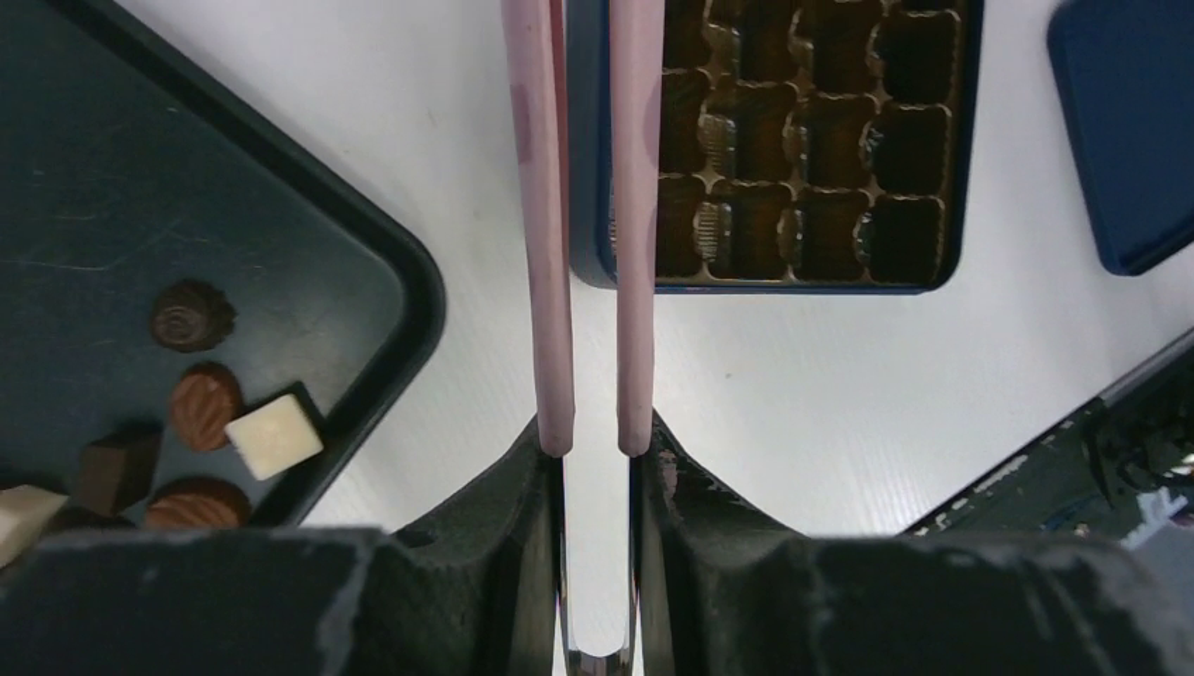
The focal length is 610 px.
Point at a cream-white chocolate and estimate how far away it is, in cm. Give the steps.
Position in the image: (275, 440)
Edges: (259, 409), (288, 467)
Size in the image = √((288 - 259)² + (467 - 409)²) = 65 px
Real size ≈ 2.6 cm
Depth = focal length · real size / size in the image = 610 · 2.6 / 65 = 24.4 cm
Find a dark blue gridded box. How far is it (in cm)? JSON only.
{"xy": [793, 102], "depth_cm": 27.4}
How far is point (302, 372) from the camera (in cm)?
26.0
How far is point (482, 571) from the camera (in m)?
0.040
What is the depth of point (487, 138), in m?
0.273
